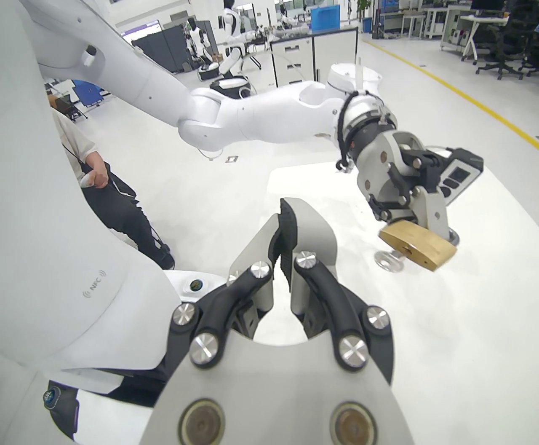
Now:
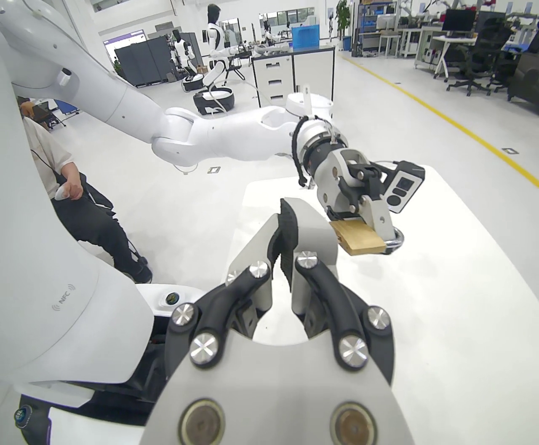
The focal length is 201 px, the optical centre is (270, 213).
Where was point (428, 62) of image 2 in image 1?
[456, 44]
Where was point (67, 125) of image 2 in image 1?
[89, 117]
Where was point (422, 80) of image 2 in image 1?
[450, 62]
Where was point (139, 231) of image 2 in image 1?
[161, 220]
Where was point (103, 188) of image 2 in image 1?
[126, 177]
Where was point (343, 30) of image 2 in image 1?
[363, 11]
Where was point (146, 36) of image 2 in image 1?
[162, 26]
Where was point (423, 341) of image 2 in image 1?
[467, 337]
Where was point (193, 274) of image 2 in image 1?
[213, 262]
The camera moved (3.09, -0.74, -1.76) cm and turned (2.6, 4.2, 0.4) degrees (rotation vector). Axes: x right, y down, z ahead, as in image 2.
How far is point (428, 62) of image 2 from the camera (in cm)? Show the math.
Same point in image 1: (456, 44)
Lens distortion: too large to triangulate
Estimated depth: about 413.2 cm
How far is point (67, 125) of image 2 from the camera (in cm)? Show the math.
Same point in image 1: (89, 117)
Lens distortion: too large to triangulate
Estimated depth: about 430.8 cm
